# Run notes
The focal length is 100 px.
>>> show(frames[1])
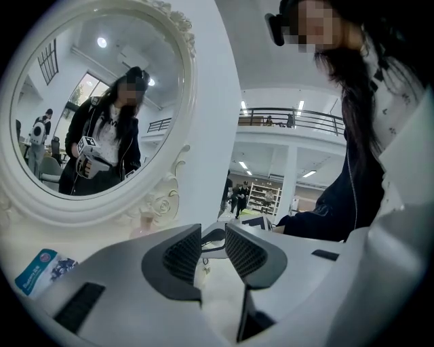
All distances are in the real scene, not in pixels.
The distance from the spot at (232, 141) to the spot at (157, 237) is 89.7 cm.
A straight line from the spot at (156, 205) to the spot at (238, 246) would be 28.4 cm long.
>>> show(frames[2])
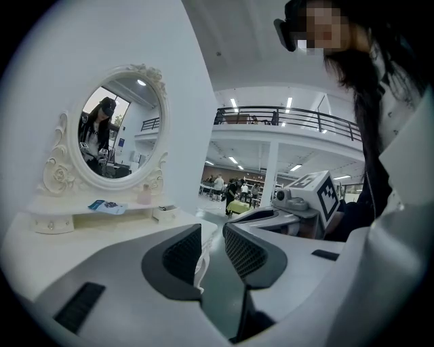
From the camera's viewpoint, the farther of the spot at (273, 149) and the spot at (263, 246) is the spot at (273, 149).
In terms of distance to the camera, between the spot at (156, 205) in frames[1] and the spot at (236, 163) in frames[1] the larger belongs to the spot at (236, 163) in frames[1].
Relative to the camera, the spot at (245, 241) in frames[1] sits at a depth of 7.5 cm.
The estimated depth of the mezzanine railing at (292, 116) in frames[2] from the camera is 260.3 cm.
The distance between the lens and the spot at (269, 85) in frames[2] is 271.6 cm.
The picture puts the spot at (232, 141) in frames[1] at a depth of 88.1 cm.
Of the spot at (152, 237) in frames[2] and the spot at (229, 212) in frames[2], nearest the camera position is the spot at (152, 237) in frames[2].
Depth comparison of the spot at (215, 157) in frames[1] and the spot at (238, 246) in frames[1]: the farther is the spot at (215, 157) in frames[1].
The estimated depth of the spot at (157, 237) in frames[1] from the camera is 7.0 cm.
